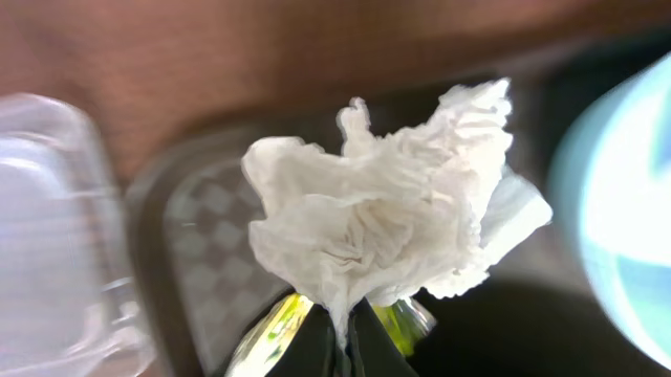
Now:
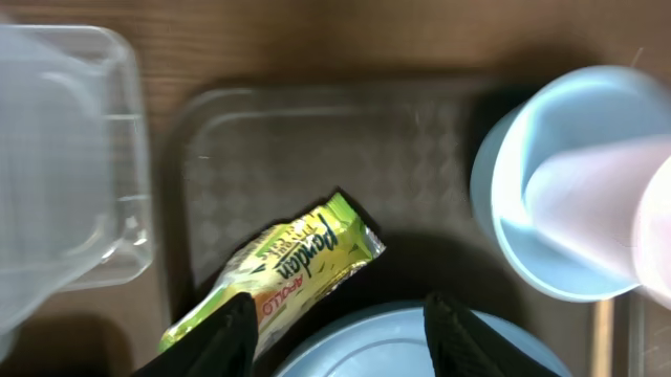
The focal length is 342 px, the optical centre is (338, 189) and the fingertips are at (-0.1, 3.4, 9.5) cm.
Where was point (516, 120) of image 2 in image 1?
[626, 104]
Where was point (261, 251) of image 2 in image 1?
[273, 331]
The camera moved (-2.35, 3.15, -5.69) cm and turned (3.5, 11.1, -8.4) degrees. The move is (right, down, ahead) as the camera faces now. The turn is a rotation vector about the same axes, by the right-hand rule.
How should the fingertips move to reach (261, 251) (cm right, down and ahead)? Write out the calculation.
In image 1: (273, 331)
Lens distortion: small
With the camera's turn undone = (273, 331) rotated by (-3.5, -11.1, 8.4) degrees = (174, 349)
Shift in y = 349 − 251 = 98 px
Pixels from centre = 349 − 189 = 160 px
Depth = (focal length × move down − pixels from centre × move ahead) / shift = (342 × 3.15 − 160 × (-5.69)) / 98 = (1077.3 − (-910.4)) / 98 = 1987.7 / 98 = 20.3 cm
Right of the camera = (x − centre x) × depth / focal length = (261 − 338) × 20.3 / 342 = -4.6 cm
Down from the camera = (y − centre y) × depth / focal length = (251 − 189) × 20.3 / 342 = 3.7 cm
From the fingertips = (right, down, depth) − fingertips = (-4.6, 3.7, 20.3) − (-0.1, 3.4, 9.5) = (-4.5, 0.3, 10.8) cm
Between the fingers? no
